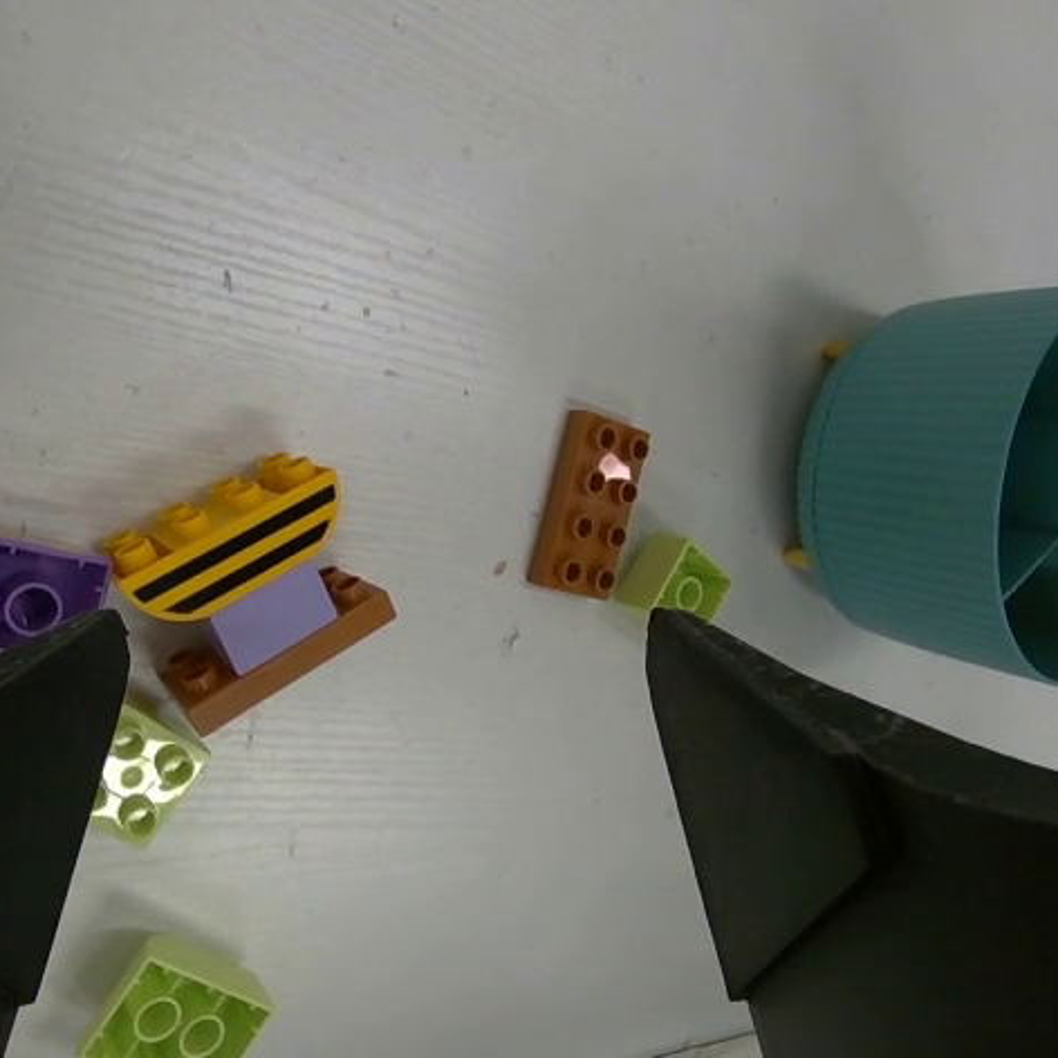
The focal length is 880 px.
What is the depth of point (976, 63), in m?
0.396
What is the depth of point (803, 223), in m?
0.355
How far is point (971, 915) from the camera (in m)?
0.064
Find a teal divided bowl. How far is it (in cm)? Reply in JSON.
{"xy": [962, 451], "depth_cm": 28.9}
